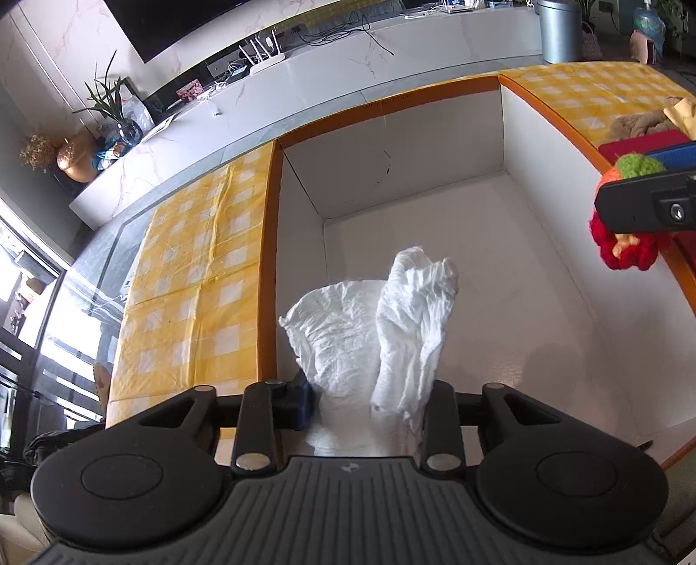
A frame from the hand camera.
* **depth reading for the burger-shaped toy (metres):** burger-shaped toy not visible
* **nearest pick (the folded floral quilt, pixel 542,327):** not in the image
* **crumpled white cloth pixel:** 370,330
